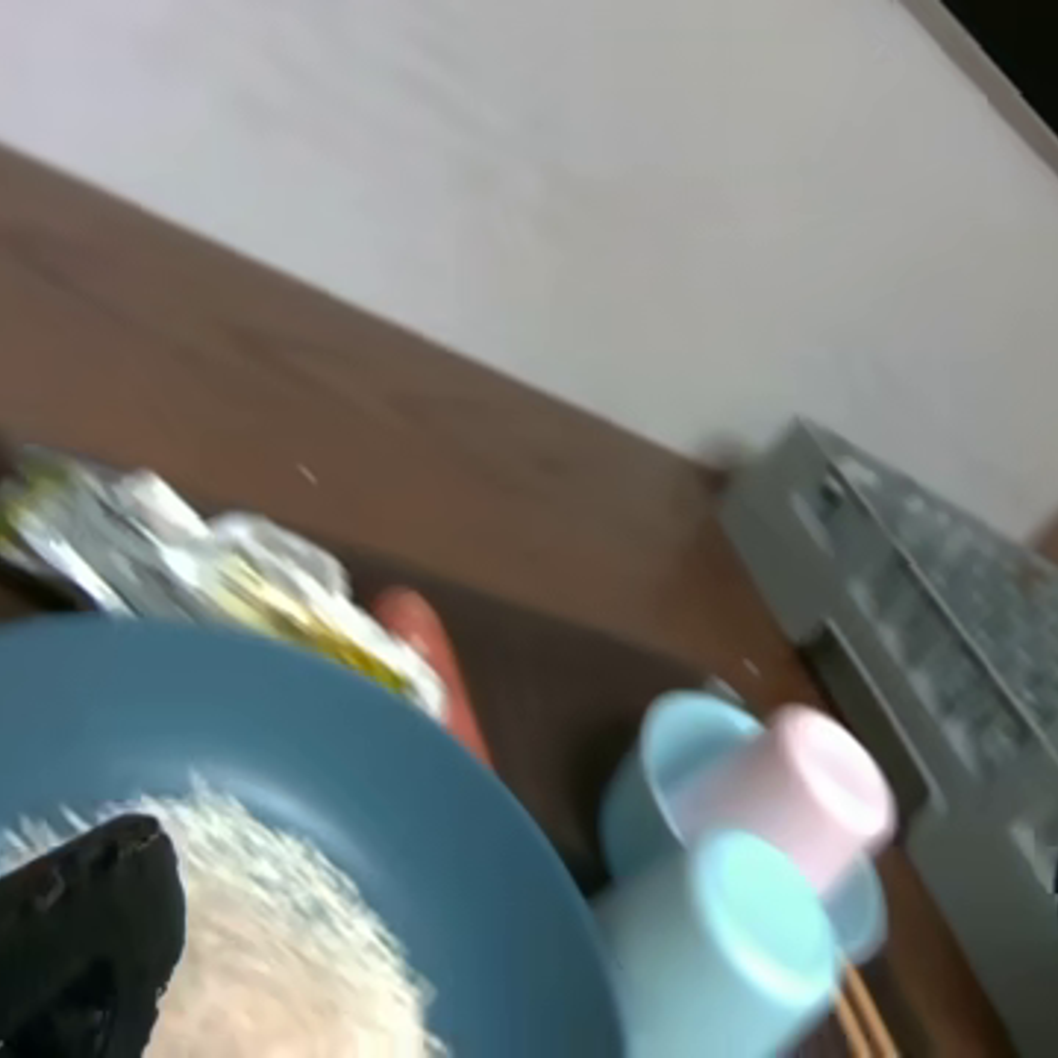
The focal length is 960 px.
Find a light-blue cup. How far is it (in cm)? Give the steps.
Pixel: (712, 921)
Endpoints: (611, 977), (828, 923)
Size in the image = sqrt((828 - 611)**2 + (977 - 923)**2) = 224 px
Physical size ~ 6.4 cm
Distance = focal length * physical size / size in the image = 960 * 6.4 / 224 = 27.4 cm
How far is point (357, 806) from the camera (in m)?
0.289
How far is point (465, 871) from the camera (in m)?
0.284
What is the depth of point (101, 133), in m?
0.517
